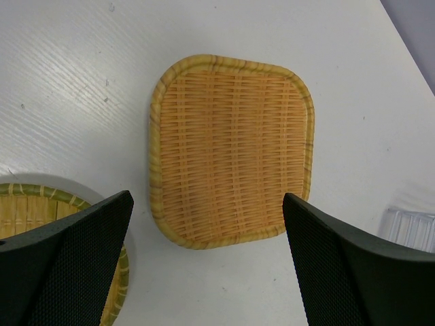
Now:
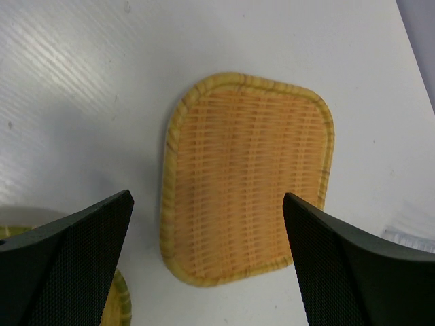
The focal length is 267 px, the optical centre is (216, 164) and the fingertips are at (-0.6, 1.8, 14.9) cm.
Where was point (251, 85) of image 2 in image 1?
[223, 64]
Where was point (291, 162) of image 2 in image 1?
[274, 136]
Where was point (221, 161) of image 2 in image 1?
[204, 135]
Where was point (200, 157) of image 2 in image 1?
[183, 130]
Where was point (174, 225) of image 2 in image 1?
[162, 190]
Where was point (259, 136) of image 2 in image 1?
[239, 112]
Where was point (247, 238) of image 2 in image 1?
[236, 207]
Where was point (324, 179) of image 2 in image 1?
[308, 151]
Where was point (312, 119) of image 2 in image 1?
[290, 94]
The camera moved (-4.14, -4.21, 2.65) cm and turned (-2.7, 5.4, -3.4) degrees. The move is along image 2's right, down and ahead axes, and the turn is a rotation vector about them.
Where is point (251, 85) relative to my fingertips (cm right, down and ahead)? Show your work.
In image 1: (223, 64)
Lens distortion: small
Without the rotation = (223, 64) rotated by (2.7, -5.4, 3.4) degrees = (204, 49)
Shift in x = 204 − 251 = -47 px
Pixels from centre = 204 − 216 = -12 px
Depth = (focal length × move right − pixels from centre × move ahead) / shift = (267 × (-4.14) − (-12) × 2.65) / (-47) = (-1105.38 − (-31.8)) / (-47) = -1073.58 / (-47) = 22.8 cm
Right of the camera = (x − centre x) × depth / focal length = (251 − 216) × 22.8 / 267 = 3.0 cm
Down from the camera = (y − centre y) × depth / focal length = (85 − 164) × 22.8 / 267 = -6.7 cm
Offset = (right, down, depth) − fingertips = (3.0, -6.7, 22.8) − (-0.6, 1.8, 14.9) = (3.6, -8.5, 7.9) cm
Between the fingers? no
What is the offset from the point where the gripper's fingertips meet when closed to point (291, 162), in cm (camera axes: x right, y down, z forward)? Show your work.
In image 1: (274, 136)
Lens distortion: small
Without the rotation = (274, 136) rotated by (2.7, -5.4, 3.4) degrees = (250, 126)
Shift in x = 250 − 291 = -41 px
Pixels from centre = 250 − 216 = 34 px
Depth = (focal length × move right − pixels from centre × move ahead) / shift = (267 × (-4.14) − 34 × 2.65) / (-41) = (-1105.38 − 90.1) / (-41) = -1195.48 / (-41) = 29.2 cm
Right of the camera = (x − centre x) × depth / focal length = (291 − 216) × 29.2 / 267 = 8.2 cm
Down from the camera = (y − centre y) × depth / focal length = (162 − 164) × 29.2 / 267 = -0.2 cm
Offset = (right, down, depth) − fingertips = (8.2, -0.2, 29.2) − (-0.6, 1.8, 14.9) = (8.8, -2.0, 14.3) cm
Between the fingers? no
